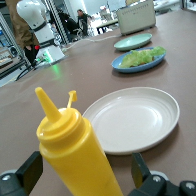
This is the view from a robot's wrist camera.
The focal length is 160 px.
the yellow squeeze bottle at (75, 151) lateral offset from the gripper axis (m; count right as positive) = -0.007
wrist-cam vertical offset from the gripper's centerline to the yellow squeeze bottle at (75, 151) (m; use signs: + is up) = 0.026
